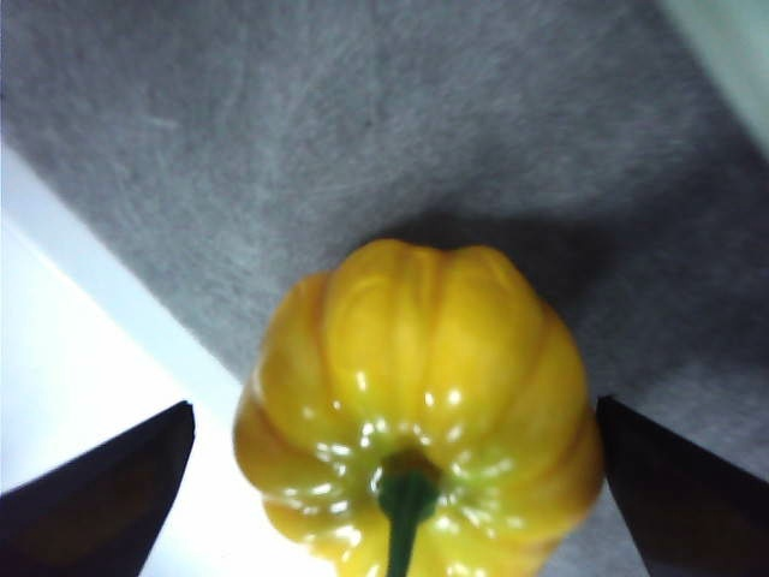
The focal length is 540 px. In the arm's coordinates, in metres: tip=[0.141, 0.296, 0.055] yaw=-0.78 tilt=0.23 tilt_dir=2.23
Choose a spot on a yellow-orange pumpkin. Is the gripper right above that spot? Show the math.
Yellow-orange pumpkin: pixel (421, 396)
Where the gripper would land: (398, 417)
Offset right in the image ≈ 0.008 m
Offset up in the image ≈ 0.018 m
Image right, in the arm's axes = (cos(yaw), sin(yaw)) = (cos(-0.78), sin(-0.78)) = (0.711, -0.703)
Image up, in the arm's axes = (-sin(yaw), cos(yaw)) = (0.703, 0.711)
Move = offset right · image right + offset up · image up = 0.008 · (0.711, -0.703) + 0.018 · (0.703, 0.711) = (0.018, 0.007) m
Target = tip + move = (0.141, 0.296) + (0.018, 0.007) = (0.159, 0.303) m
Distance to move = √(0.018² + 0.007²) = 0.019 m
Lined up (within 0.02 m)? 0.019 < 0.02, so yes
